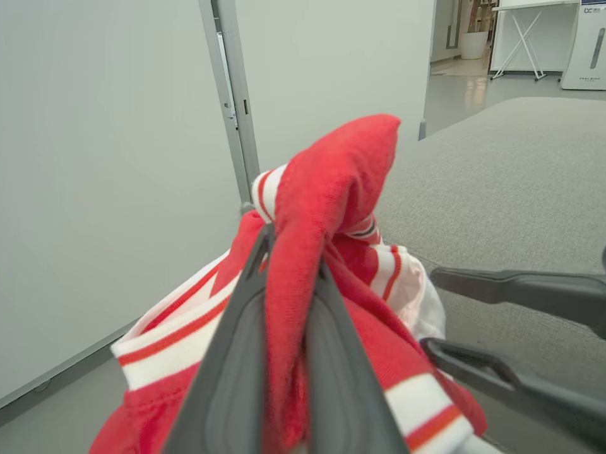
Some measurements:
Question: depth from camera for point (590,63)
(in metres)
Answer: 2.528 m

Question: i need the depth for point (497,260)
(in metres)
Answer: 0.402 m

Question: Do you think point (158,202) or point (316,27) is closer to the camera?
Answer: point (158,202)

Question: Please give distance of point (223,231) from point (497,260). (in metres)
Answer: 0.618 m

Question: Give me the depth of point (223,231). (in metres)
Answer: 0.820 m

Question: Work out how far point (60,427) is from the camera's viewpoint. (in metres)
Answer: 0.572 m

